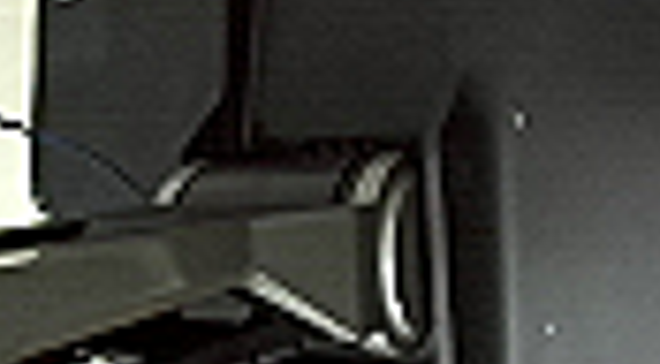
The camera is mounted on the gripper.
1. Which of point x=436, y=170 or point x=163, y=72 is the shorter distance from the camera?
point x=436, y=170
2. Which of point x=79, y=208 or point x=603, y=291 is the shorter distance from the camera?
point x=603, y=291
3. Camera distance of point x=132, y=170? A rough figure will do. Don't use digits.
sixty-one centimetres
4. i need the depth for point x=34, y=117
A rough figure will do. Don't use digits.
sixty-seven centimetres
5. i need the depth for point x=41, y=56
A rough figure will do. Don't use digits.
sixty-seven centimetres
6. Judging from the image, how far is point x=132, y=170 from point x=79, y=208? A rough figure will do. Don't use digits.
seven centimetres
7. Please compute the straight-line distance between point x=163, y=72 and point x=34, y=117. A rough figure will do. Don't use digits.
sixteen centimetres
